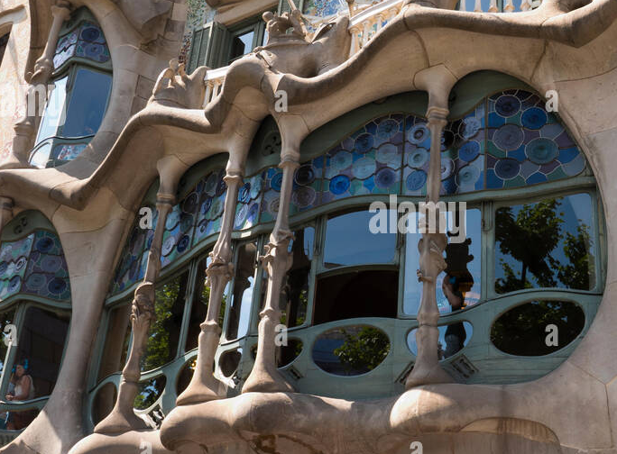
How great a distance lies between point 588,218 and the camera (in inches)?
352

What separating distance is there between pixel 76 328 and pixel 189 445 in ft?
12.5

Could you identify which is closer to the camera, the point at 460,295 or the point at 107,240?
the point at 460,295

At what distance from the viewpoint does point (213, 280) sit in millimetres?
10133

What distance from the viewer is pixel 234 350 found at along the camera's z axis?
10150 millimetres

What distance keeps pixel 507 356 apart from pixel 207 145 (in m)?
4.90

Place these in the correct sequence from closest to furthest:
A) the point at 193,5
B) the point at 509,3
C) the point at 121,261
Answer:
the point at 509,3
the point at 121,261
the point at 193,5

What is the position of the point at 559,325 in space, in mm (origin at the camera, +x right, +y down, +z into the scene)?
(2347, 924, 8522)

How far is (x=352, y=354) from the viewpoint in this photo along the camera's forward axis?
30.8 feet

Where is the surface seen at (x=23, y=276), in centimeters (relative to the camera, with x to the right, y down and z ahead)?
(-398, 72, 1371)

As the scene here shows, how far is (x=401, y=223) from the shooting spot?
32.0 feet

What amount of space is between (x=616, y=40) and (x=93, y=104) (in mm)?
8329

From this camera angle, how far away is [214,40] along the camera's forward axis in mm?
14679

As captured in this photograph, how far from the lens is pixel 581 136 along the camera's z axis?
9182mm

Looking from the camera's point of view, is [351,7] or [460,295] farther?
[351,7]

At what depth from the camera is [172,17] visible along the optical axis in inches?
617

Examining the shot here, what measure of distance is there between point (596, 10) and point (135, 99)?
775 cm

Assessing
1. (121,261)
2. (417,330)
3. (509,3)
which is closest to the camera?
(417,330)

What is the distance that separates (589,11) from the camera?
9005 millimetres

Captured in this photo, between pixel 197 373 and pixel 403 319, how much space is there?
2.19m

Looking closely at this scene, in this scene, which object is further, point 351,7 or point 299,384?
point 351,7

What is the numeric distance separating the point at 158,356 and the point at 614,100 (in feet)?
19.9

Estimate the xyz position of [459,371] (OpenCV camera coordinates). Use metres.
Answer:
(1.41, 1.36, 8.62)
